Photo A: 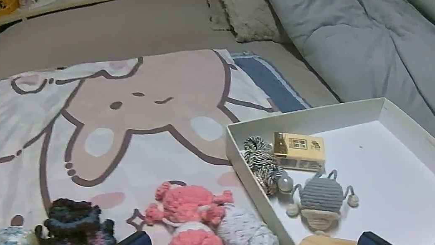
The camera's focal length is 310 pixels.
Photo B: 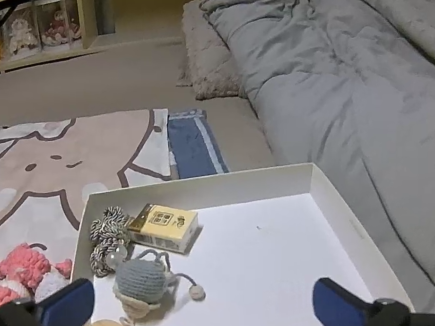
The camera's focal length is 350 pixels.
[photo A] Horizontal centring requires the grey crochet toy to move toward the left.
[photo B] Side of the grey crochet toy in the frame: left.
